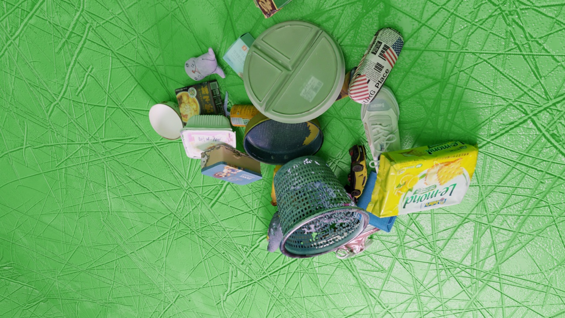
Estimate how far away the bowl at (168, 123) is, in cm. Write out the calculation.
Edges: (168, 101), (168, 139)
Real size ≈ 10.8 cm
Size in the image = 139 − 101 = 38 px
Focal length ≈ 410 px
Distance from the camera = focal length × real size / size in the image = 410 × 10.8 / 38 = 116.5 cm
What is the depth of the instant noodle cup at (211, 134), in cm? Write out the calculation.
Edges: (180, 137), (236, 137)
Real size ≈ 14.6 cm
Size in the image = 236 − 180 = 56 px
Distance from the camera = focal length × real size / size in the image = 410 × 14.6 / 56 = 106.9 cm
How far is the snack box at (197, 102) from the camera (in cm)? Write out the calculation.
Edges: (178, 107), (221, 96)
Real size ≈ 11.8 cm
Size in the image = √((221 − 178)² + (107 − 96)²) = 44 px
Distance from the camera = focal length × real size / size in the image = 410 × 11.8 / 44 = 110.0 cm
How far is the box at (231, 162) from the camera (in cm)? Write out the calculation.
Edges: (201, 158), (262, 176)
Real size ≈ 17.4 cm
Size in the image = √((262 − 201)² + (176 − 158)²) = 64 px
Distance from the camera = focal length × real size / size in the image = 410 × 17.4 / 64 = 111.5 cm
